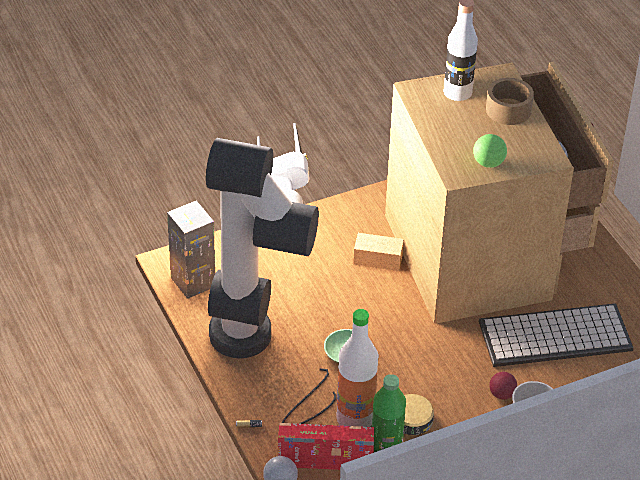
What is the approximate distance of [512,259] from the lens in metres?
3.705

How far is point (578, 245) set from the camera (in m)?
3.750

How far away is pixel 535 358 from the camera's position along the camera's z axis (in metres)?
3.694

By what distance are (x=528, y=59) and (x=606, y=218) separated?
77.5 centimetres

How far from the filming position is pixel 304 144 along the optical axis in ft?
18.235

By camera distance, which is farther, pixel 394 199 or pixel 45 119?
pixel 45 119

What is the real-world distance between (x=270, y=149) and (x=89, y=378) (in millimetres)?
1634

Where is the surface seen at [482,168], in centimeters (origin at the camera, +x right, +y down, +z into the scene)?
(32.4, -14.3, 355.9)

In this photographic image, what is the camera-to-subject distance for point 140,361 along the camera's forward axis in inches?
192.88

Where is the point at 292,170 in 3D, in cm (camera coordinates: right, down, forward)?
(-5.5, -13.8, 355.1)

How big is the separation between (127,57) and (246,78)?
0.405 metres

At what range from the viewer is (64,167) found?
17.908 ft

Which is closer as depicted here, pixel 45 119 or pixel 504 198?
pixel 504 198

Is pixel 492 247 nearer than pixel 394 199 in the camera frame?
Yes

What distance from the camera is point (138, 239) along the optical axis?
5.241 m

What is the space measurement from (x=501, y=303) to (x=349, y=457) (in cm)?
54.7

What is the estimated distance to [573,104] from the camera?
3724 millimetres

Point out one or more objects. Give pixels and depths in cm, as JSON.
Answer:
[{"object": "box", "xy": [378, 251], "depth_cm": 385.9}, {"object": "ball", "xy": [490, 150], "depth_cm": 351.4}]
